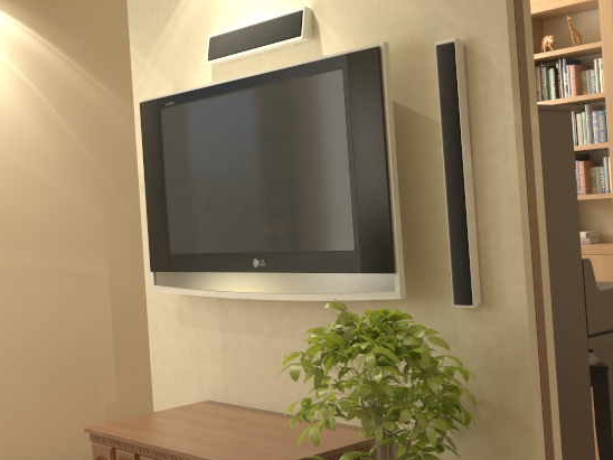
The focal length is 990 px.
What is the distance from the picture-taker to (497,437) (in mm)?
2818

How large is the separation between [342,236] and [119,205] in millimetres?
2343

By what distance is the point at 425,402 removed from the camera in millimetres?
2842

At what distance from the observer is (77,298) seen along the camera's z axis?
4.99 meters

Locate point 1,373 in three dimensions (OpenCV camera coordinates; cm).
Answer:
(-144, 67, 472)

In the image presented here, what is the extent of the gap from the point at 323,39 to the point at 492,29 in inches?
27.7

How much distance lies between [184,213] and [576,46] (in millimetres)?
3221

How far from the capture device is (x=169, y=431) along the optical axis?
11.1 ft

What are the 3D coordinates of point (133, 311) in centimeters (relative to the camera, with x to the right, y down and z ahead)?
(-90, 42, 519)

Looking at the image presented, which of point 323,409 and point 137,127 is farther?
point 137,127

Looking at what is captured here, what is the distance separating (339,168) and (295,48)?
1.77 feet

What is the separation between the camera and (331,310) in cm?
332

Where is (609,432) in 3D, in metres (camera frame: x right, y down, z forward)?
(1.05, 0.70, 3.47)

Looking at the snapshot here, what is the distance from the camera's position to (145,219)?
417 centimetres

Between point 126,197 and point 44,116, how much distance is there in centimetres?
60

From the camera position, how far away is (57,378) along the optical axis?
491cm

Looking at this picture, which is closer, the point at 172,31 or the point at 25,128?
the point at 172,31

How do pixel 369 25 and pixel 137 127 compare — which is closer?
pixel 369 25

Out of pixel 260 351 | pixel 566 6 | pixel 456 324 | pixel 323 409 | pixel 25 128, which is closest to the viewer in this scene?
pixel 323 409

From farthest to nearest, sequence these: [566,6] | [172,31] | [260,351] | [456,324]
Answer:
1. [566,6]
2. [172,31]
3. [260,351]
4. [456,324]

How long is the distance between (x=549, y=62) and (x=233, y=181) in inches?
139

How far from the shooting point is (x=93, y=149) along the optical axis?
506 centimetres

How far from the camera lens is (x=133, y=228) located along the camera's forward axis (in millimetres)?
5207
